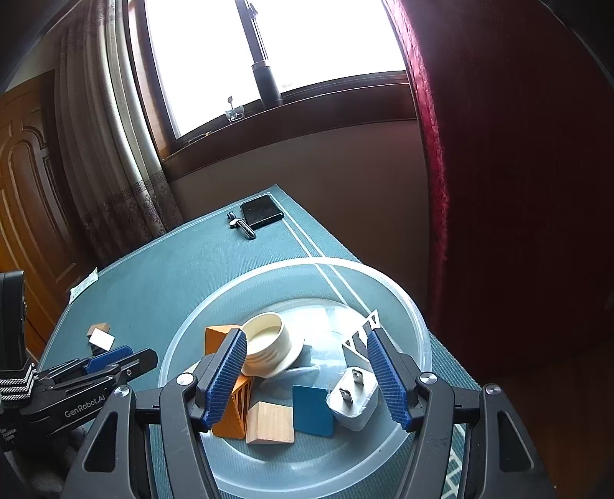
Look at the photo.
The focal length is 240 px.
The camera is separated from the surface at (507,250) by 35.1 cm.
Between the surface at (210,375) and the surface at (210,119), the more distant from the lens is the surface at (210,119).
The camera sees the surface at (401,337) at a depth of 17.3 cm.
Looking through the camera, the surface at (283,356) is about 17.9 cm away.
Taking depth into account, the surface at (507,250) and the surface at (283,356) are 46.9 cm apart.
The camera's distance to the surface at (306,200) is greater than its distance to the surface at (396,429) by 67.3 cm.
